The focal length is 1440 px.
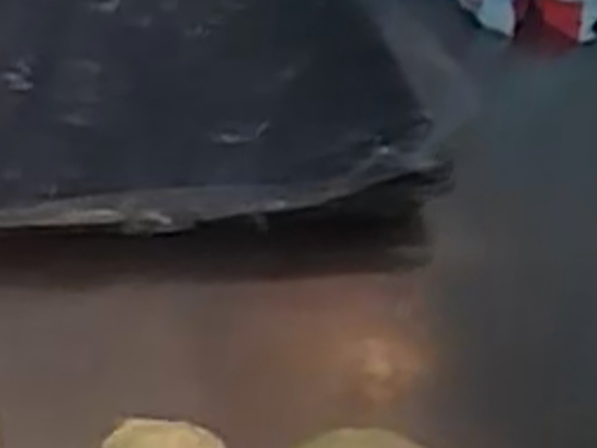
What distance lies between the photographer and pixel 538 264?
99.8cm

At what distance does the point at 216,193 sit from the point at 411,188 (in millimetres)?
128

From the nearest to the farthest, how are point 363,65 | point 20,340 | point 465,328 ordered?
1. point 20,340
2. point 465,328
3. point 363,65

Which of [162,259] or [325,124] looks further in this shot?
[325,124]

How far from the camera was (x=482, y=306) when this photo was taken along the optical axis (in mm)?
1006

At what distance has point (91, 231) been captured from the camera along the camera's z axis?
0.926 m

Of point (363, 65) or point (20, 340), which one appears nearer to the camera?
point (20, 340)

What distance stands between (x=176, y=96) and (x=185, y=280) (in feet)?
0.651

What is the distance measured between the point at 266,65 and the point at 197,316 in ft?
0.986

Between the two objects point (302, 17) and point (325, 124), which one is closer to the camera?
point (325, 124)

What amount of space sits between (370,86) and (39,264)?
1.008 feet

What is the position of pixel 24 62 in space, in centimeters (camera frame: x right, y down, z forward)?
(-21.8, -12.8, 115.5)

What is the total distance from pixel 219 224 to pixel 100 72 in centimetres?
21.5

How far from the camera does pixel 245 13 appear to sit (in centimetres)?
125.7

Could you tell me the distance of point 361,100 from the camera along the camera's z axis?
108.5 cm

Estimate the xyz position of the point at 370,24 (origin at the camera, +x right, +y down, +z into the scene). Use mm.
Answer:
(59, -161, 1180)

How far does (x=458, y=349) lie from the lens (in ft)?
3.346

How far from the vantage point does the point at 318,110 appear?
43.54 inches

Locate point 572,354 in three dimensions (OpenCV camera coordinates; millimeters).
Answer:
(196, 93, 1033)

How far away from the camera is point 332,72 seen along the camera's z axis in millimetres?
1142

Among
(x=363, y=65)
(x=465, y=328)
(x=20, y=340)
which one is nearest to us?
(x=20, y=340)

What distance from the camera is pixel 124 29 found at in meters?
1.260

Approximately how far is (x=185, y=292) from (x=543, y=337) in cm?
26.3
